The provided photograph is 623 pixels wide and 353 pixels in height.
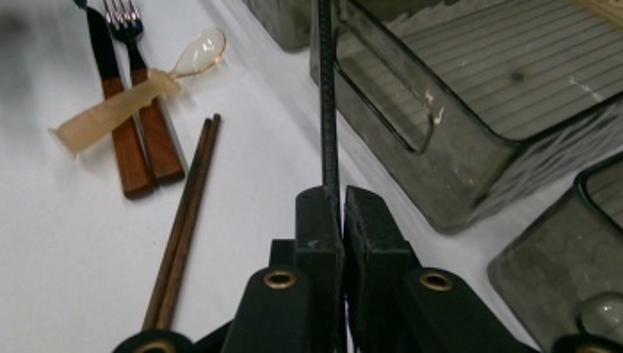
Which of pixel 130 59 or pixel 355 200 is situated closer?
pixel 355 200

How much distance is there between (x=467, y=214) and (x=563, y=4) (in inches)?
10.09

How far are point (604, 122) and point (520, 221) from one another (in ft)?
0.20

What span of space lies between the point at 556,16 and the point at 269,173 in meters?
0.27

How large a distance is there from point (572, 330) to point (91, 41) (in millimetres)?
339

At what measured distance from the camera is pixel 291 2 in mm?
254

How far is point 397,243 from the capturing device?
7.6cm

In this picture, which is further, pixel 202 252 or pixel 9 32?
pixel 9 32

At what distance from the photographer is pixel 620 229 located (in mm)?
122

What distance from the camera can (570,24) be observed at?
0.32m

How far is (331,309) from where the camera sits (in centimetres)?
7.5

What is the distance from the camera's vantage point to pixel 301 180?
22.0cm

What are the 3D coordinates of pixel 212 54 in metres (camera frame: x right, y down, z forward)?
(-0.067, -0.082, 0.261)

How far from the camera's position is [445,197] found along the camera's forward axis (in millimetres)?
187

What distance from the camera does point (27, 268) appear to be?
18.6 centimetres

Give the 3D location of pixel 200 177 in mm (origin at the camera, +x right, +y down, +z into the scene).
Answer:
(-63, 1, 215)

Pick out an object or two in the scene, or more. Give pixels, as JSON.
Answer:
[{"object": "thin black chopstick", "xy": [326, 100]}]

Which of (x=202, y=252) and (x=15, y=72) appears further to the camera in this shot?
(x=15, y=72)
